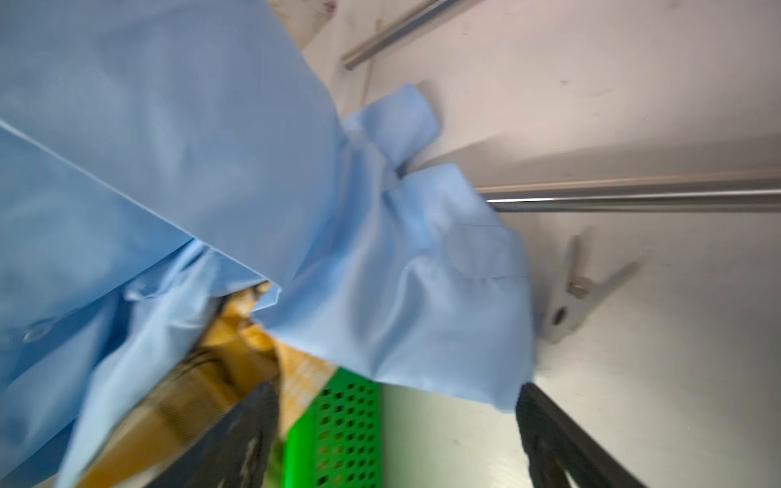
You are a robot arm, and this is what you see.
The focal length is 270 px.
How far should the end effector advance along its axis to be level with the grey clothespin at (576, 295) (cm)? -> 6cm
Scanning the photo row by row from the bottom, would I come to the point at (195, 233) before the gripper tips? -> no
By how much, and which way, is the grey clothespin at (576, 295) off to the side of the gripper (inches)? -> 4in right
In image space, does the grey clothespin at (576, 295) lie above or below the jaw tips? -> above
